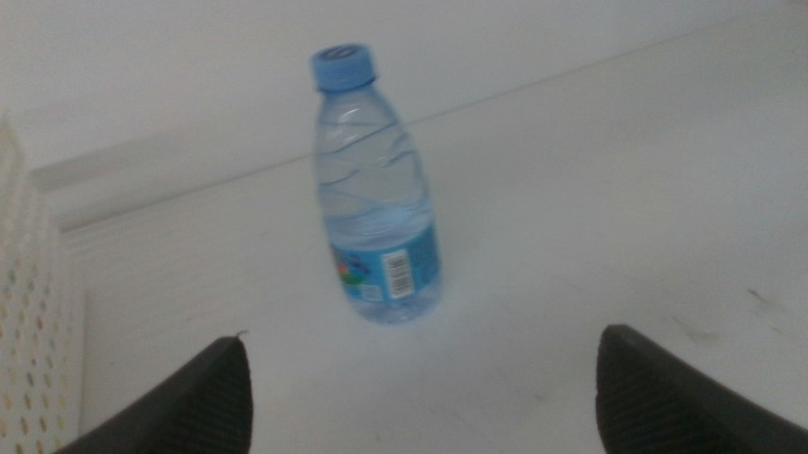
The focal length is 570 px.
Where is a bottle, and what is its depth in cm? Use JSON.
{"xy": [371, 180], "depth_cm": 30.3}
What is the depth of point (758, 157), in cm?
44.4
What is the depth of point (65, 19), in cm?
44.6
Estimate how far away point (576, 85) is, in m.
0.616
